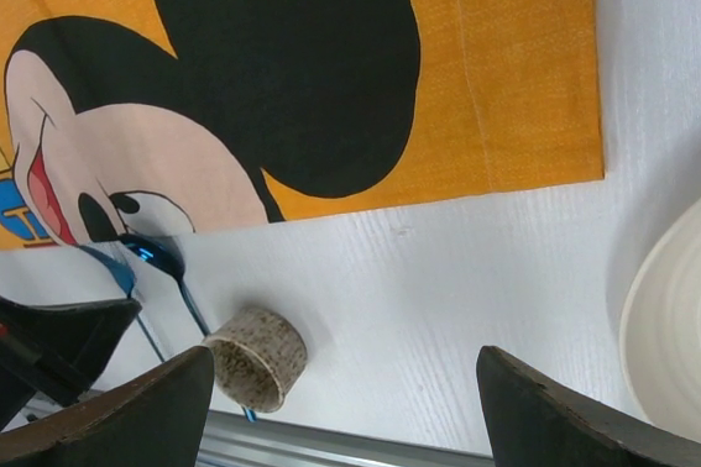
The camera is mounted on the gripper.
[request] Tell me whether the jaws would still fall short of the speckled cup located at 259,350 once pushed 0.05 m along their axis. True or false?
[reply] true
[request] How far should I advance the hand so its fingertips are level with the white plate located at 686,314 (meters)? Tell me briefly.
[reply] 0.044 m or so.
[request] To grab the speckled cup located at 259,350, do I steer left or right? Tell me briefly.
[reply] Left.
